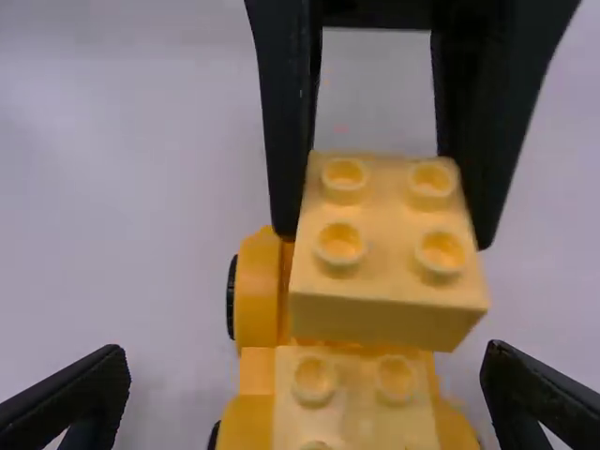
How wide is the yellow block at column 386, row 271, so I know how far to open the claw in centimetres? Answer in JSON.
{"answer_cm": 3.3}
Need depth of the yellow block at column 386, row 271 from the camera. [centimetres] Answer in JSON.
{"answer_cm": 6.5}
